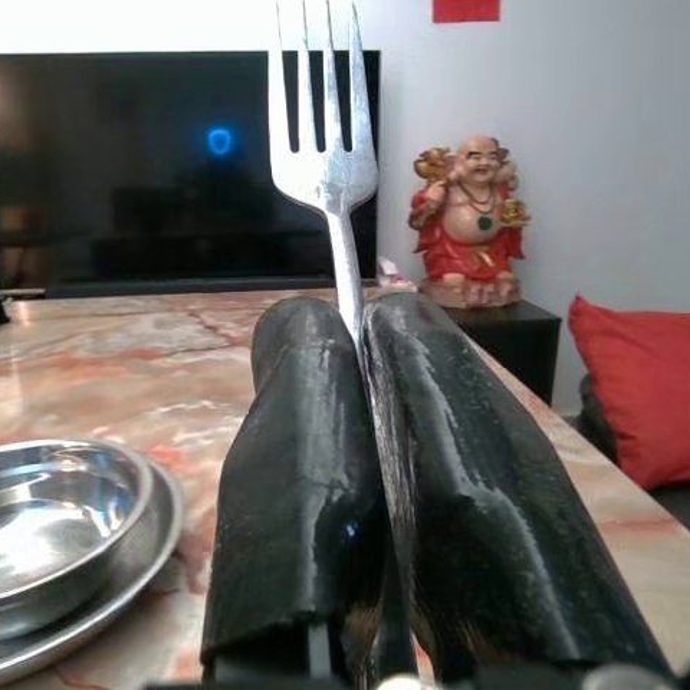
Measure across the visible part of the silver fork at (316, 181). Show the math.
Physical span: about 2.2 cm
Edge pixels: (276, 186), (378, 175)
Apparent span = sqrt((378 - 276)^2 + (186 - 175)^2) = 103 px
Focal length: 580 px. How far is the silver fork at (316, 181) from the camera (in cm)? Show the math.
Depth = focal length * physical span / apparent span = 580 * 2.2 / 103 = 12.4 cm
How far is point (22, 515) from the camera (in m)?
0.337
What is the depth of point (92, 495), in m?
0.340
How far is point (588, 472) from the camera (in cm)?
42.8
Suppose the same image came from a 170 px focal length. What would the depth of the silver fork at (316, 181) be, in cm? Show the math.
Depth = focal length * physical span / apparent span = 170 * 2.2 / 103 = 3.6 cm
